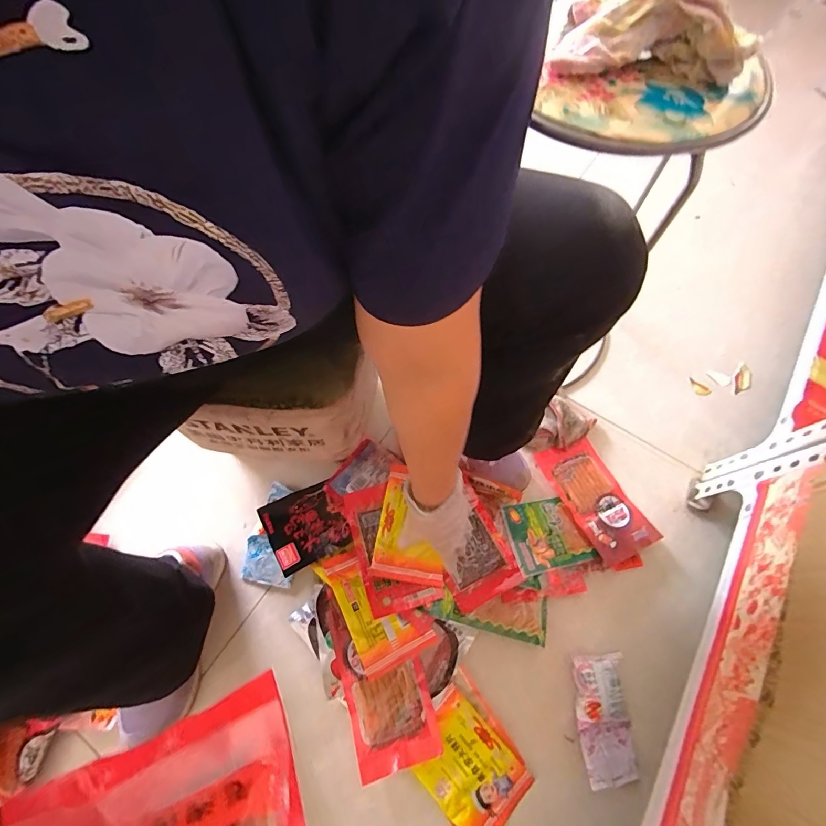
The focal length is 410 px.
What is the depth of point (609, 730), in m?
0.514
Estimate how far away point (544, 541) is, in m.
0.607
